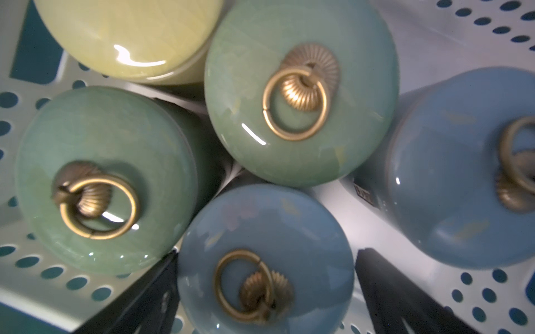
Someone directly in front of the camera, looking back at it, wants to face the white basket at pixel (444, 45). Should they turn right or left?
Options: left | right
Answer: left
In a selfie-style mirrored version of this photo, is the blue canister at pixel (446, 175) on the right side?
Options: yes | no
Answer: no
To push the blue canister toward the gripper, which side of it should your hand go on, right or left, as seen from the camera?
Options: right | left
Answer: right
